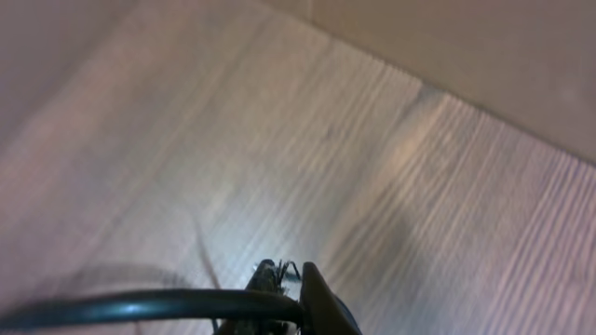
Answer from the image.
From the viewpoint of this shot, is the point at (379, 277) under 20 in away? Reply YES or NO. YES.
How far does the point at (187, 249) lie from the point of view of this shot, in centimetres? 30.8 cm.
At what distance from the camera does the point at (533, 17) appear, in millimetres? 231 mm.
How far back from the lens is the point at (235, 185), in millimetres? 323 mm.
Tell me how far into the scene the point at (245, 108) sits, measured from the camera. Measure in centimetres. 34.6 cm.
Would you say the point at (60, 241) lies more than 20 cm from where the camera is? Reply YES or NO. YES.
